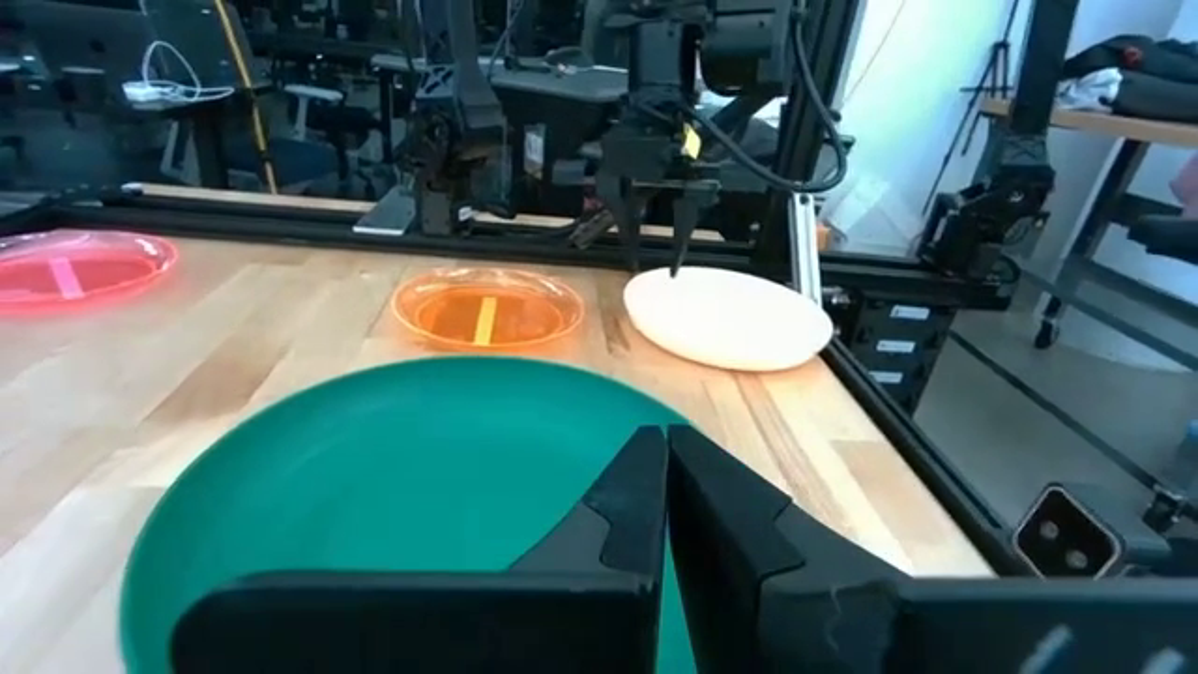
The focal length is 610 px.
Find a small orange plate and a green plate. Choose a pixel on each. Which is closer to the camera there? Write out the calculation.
Small orange plate: pixel (476, 309), depth ≈ 52.1 cm
Green plate: pixel (442, 452), depth ≈ 32.9 cm
Compare the depths: 32.9 < 52.1
Closer to the camera: green plate
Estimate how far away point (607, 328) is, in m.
0.52
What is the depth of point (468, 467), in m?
0.33
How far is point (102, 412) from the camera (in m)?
0.34
